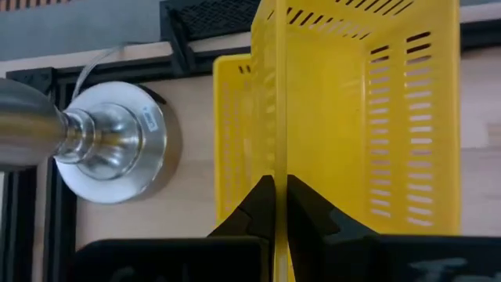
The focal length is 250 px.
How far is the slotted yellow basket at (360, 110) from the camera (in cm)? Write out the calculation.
Actual size ~ 17.4 cm
Edges: (215, 117), (459, 117)
Apparent size = 459 - 215 = 244 px
Depth = focal length * actual size / apparent size = 250 * 17.4 / 244 = 17.8 cm
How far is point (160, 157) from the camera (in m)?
0.252
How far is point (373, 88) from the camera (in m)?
0.184
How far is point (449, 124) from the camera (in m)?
0.140
